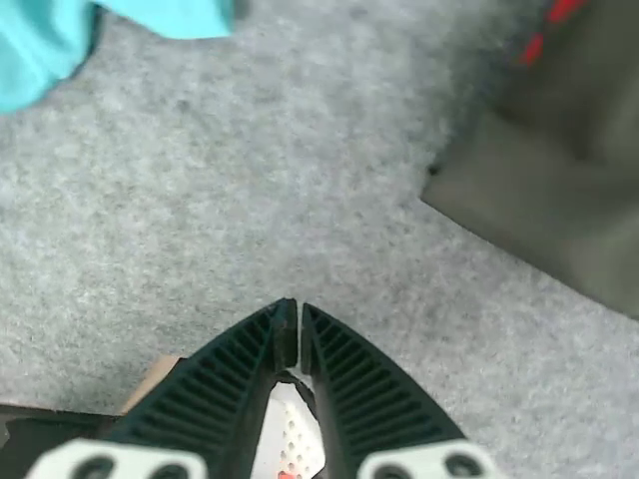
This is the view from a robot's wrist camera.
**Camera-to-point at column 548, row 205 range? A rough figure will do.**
About 0.18 m.

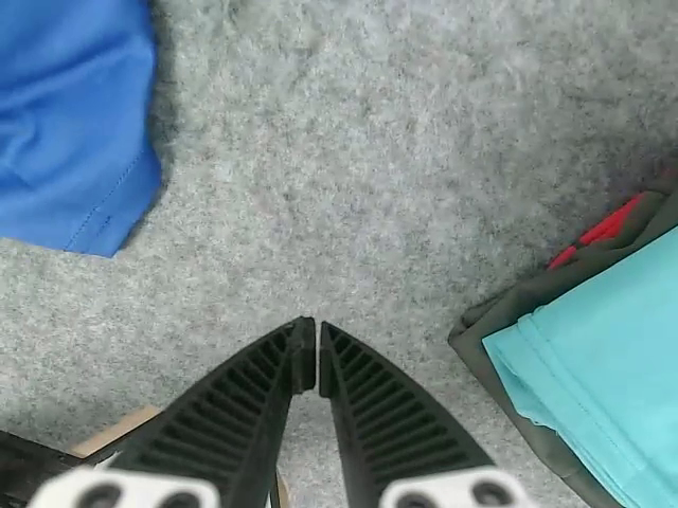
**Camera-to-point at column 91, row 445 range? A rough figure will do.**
About 0.27 m.

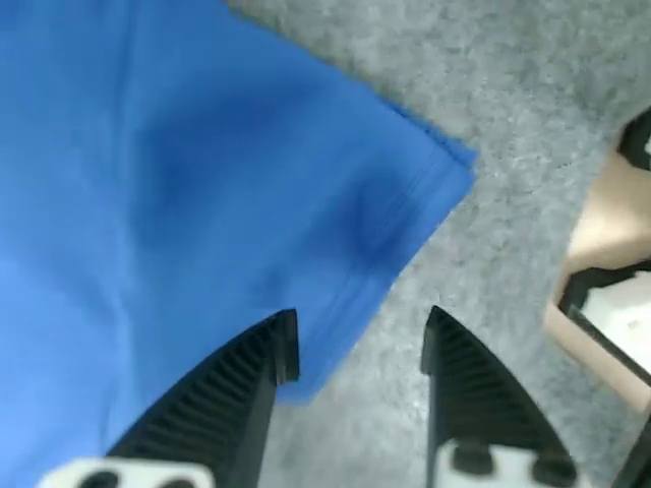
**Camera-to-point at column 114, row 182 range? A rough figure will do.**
About 0.14 m.

